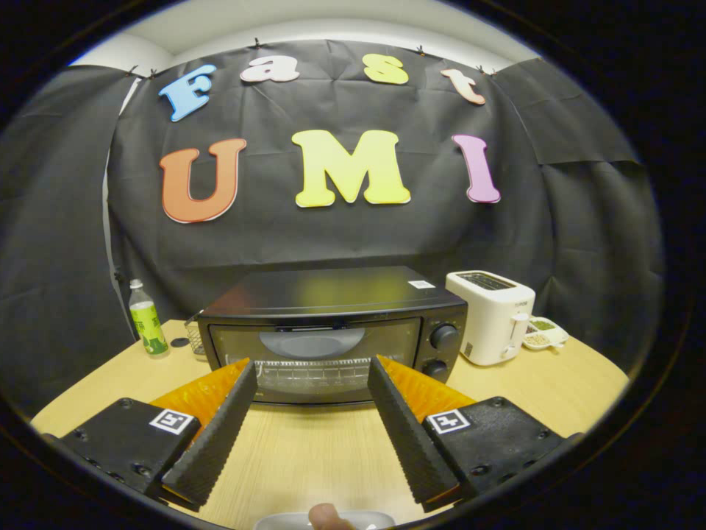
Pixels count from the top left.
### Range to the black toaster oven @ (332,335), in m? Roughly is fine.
Depth: 0.23 m.

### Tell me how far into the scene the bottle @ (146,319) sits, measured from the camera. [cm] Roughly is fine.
35 cm, roughly.

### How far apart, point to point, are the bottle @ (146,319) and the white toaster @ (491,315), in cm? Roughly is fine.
The distance is about 65 cm.

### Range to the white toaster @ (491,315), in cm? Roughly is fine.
35 cm, roughly.

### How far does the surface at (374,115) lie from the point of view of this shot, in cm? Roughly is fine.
Looks like 70 cm.

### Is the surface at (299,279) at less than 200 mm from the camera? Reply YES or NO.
NO.

